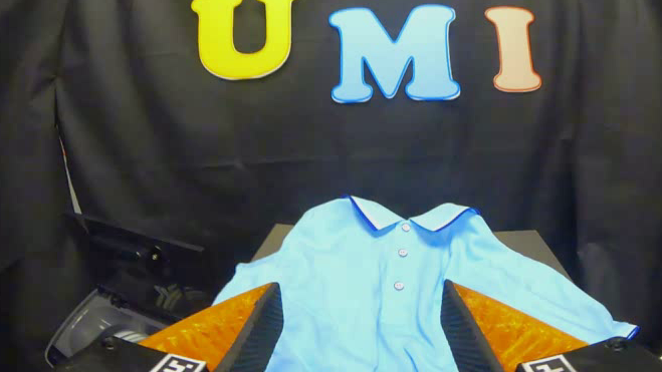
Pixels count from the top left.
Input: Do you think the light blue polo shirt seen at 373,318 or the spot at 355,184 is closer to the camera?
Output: Going with the light blue polo shirt seen at 373,318.
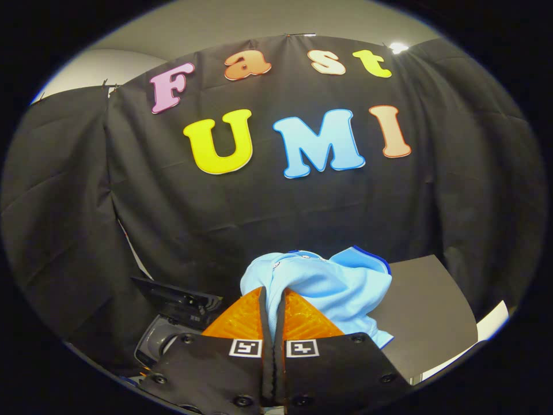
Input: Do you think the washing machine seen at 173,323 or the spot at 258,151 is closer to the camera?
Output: Going with the washing machine seen at 173,323.
